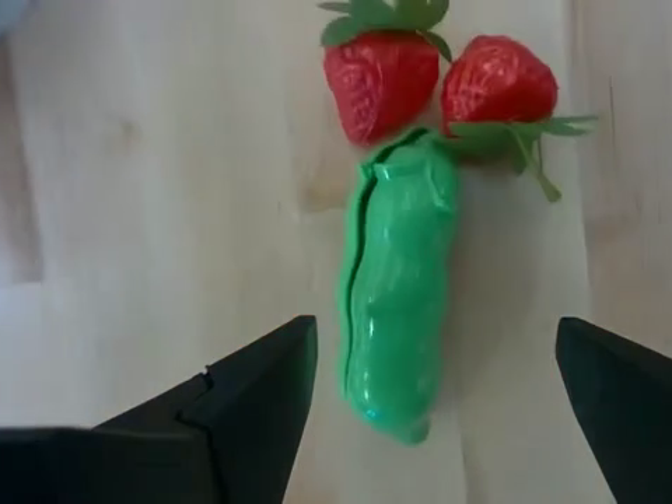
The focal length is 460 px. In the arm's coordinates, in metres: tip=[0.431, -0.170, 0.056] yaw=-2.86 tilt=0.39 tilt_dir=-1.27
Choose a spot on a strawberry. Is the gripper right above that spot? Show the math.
Strawberry: pixel (382, 44)
Where the gripper would land: (435, 331)
Error right in the image ~ -0.014 m
Error up in the image ~ 0.075 m
Image right, in the arm's axes = (cos(yaw), sin(yaw)) = (cos(-2.86), sin(-2.86)) = (-0.961, -0.278)
Image up, in the arm's axes = (-sin(yaw), cos(yaw)) = (0.278, -0.961)
Move = error right * image right + error up * image up = -0.014 * (-0.961, -0.278) + 0.075 * (0.278, -0.961) = (0.034, -0.068) m
Goal = tip + move = (0.431, -0.170) + (0.034, -0.068) = (0.465, -0.238) m
Length of the move = sqrt(0.034**2 + (-0.068)**2) = 0.076 m
Lined up (within 0.02 m)? 0.076 >= 0.02, so no
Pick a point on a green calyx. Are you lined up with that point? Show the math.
Green calyx: pixel (352, 25)
Where the gripper would land: (435, 331)
Error right in the image ~ -0.022 m
Error up in the image ~ 0.079 m
Image right, in the arm's axes = (cos(yaw), sin(yaw)) = (cos(-2.86), sin(-2.86)) = (-0.961, -0.278)
Image up, in the arm's axes = (-sin(yaw), cos(yaw)) = (0.278, -0.961)
Move = error right * image right + error up * image up = -0.022 * (-0.961, -0.278) + 0.079 * (0.278, -0.961) = (0.043, -0.070) m
Goal = tip + move = (0.431, -0.170) + (0.043, -0.070) = (0.474, -0.240) m
Length of the move = sqrt(0.043**2 + (-0.070)**2) = 0.082 m
Lined up (within 0.02 m)? 0.082 >= 0.02, so no
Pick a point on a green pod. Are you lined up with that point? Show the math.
Green pod: pixel (403, 209)
Where the gripper would land: (435, 331)
Error right in the image ~ -0.009 m
Error up in the image ~ 0.033 m
Image right, in the arm's axes = (cos(yaw), sin(yaw)) = (cos(-2.86), sin(-2.86)) = (-0.961, -0.278)
Image up, in the arm's axes = (-sin(yaw), cos(yaw)) = (0.278, -0.961)
Move = error right * image right + error up * image up = -0.009 * (-0.961, -0.278) + 0.033 * (0.278, -0.961) = (0.018, -0.029) m
Goal = tip + move = (0.431, -0.170) + (0.018, -0.029) = (0.449, -0.199) m
Length of the move = sqrt(0.018**2 + (-0.029)**2) = 0.034 m
Lined up (within 0.02 m)? 0.034 >= 0.02, so no
